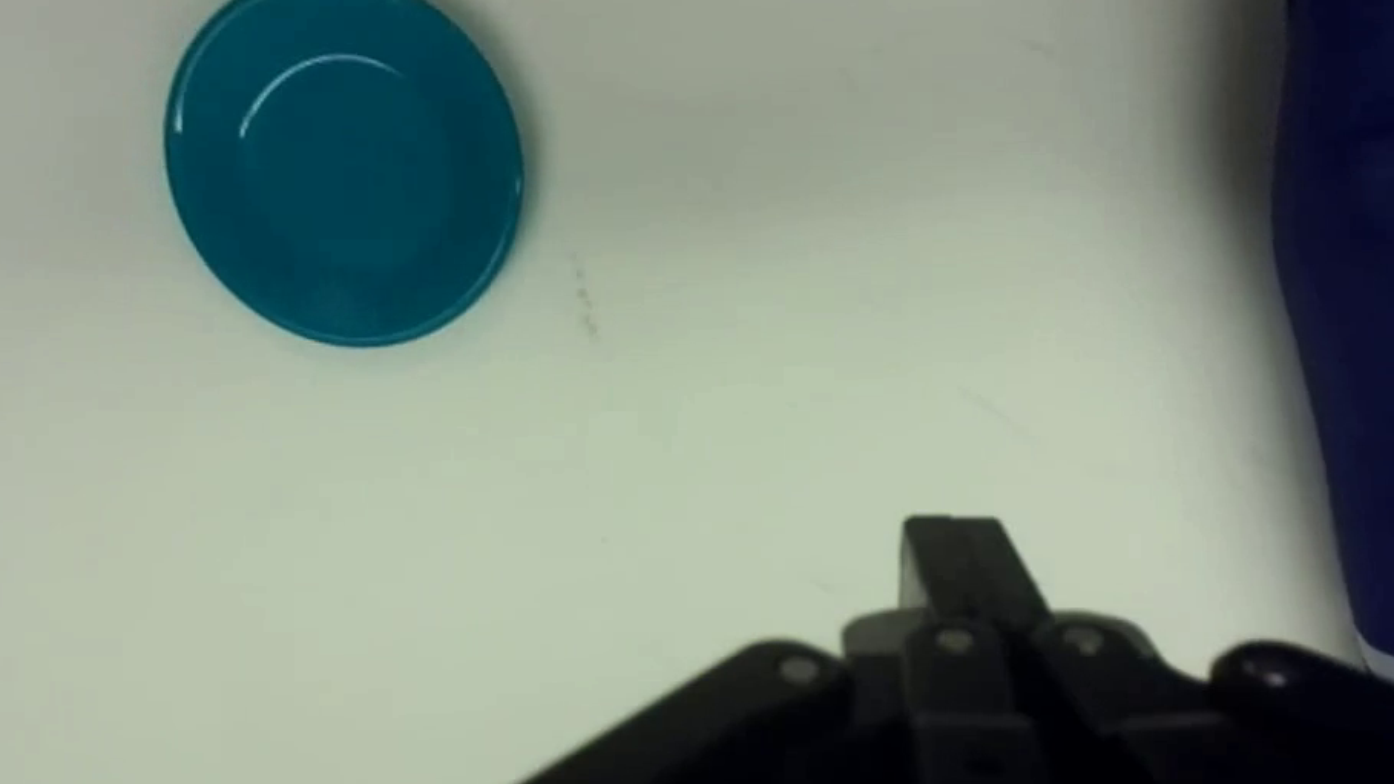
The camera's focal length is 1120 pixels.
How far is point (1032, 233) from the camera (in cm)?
31.6
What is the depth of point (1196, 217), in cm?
31.4
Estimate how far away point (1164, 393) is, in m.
0.328
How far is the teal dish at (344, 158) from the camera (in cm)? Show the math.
Actual size ~ 9.8 cm
Edge pixels: (166, 158), (522, 158)
Apparent size = 522 - 166 = 356 px
Depth = focal length * actual size / apparent size = 1120 * 9.8 / 356 = 30.8 cm
